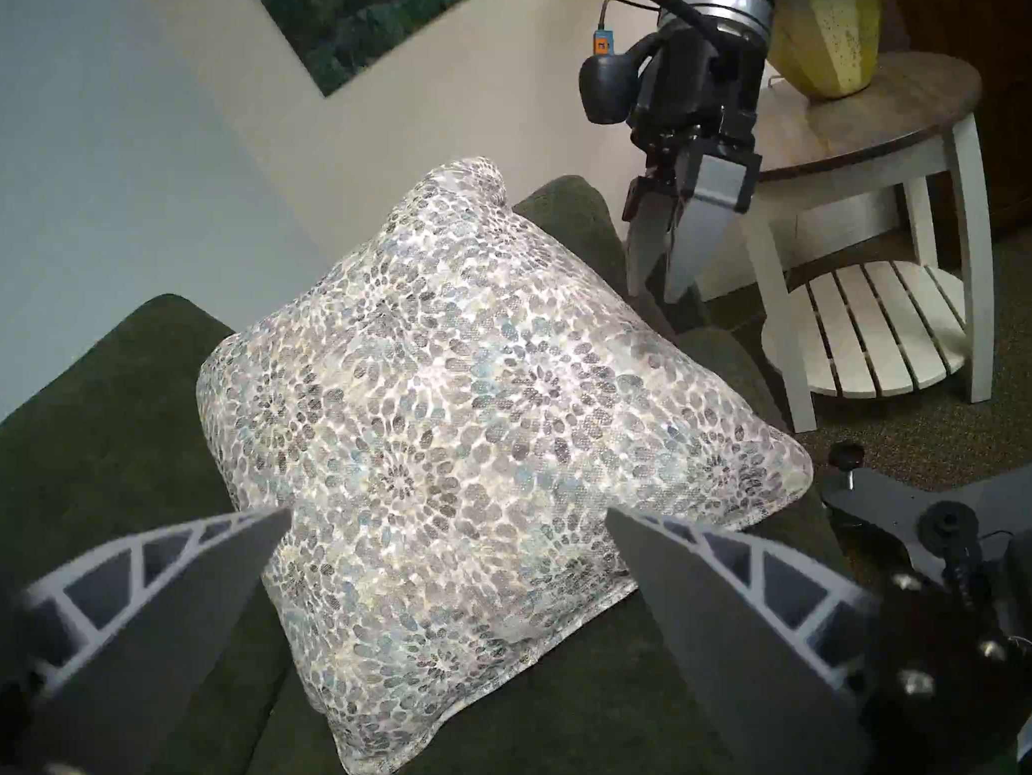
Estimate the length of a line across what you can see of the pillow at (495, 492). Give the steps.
True size ≈ 36.2 cm
Edge pixels: (340, 261), (585, 625)
Size in pixels = √((585 - 340)² + (625 - 261)²) = 439 px
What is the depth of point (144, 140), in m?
1.178
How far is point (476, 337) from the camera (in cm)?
35.6
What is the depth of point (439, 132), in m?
1.417
